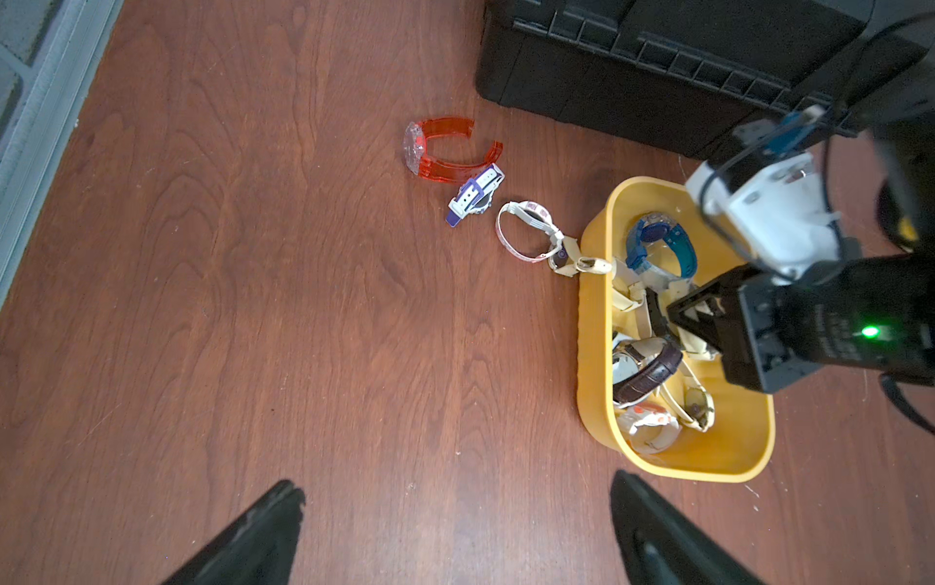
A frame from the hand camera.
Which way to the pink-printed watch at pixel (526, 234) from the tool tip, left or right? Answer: Right.
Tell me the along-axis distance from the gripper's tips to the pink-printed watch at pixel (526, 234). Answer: 278 millimeters.
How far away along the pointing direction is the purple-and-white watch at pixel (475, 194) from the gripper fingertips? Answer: 248 millimeters.
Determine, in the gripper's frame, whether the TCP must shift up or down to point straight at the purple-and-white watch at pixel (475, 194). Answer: Up.
